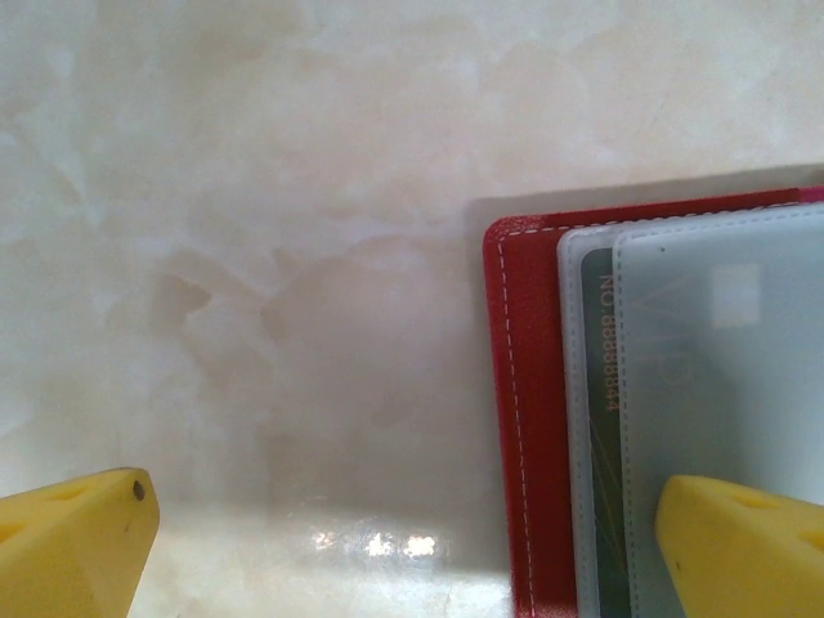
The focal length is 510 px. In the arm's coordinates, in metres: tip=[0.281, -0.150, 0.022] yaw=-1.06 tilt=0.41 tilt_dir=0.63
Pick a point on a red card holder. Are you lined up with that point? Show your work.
Red card holder: at (519, 243)
Spot straight below the gripper: (410, 473)
Offset right in the picture ≈ 0.021 m
Offset up in the picture ≈ 0.047 m
Picture right, in the arm's axes = (cos(yaw), sin(yaw)) = (cos(-1.06), sin(-1.06)) = (0.489, -0.872)
Picture up, in the arm's axes = (-sin(yaw), cos(yaw)) = (0.872, 0.489)
Move = offset right * picture right + offset up * picture up = 0.021 * (0.489, -0.872) + 0.047 * (0.872, 0.489) = (0.051, 0.005) m
Goal = tip + move = (0.281, -0.150) + (0.051, 0.005) = (0.332, -0.145) m
Length of the move = sqrt(0.051^2 + 0.005^2) = 0.051 m
Lined up (within 0.02 m)? 0.051 >= 0.02, so no
